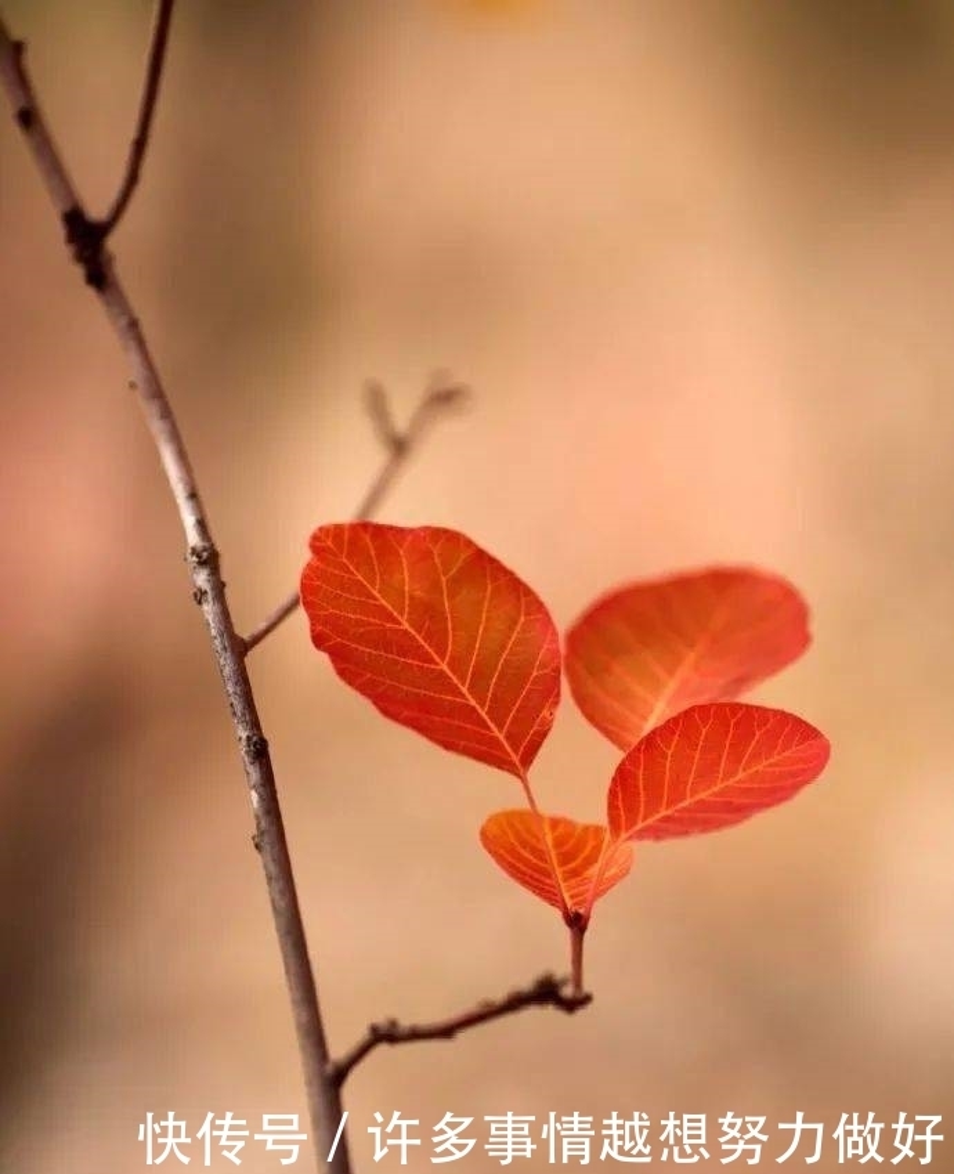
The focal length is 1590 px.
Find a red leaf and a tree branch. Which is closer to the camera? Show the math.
Red leaf: pixel (437, 638), depth ≈ 22.1 cm
Tree branch: pixel (387, 470), depth ≈ 32.6 cm
Comparison: 22.1 < 32.6
Closer to the camera: red leaf
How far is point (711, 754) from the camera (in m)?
0.22
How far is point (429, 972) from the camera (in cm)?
46.7
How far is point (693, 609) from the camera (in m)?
0.24
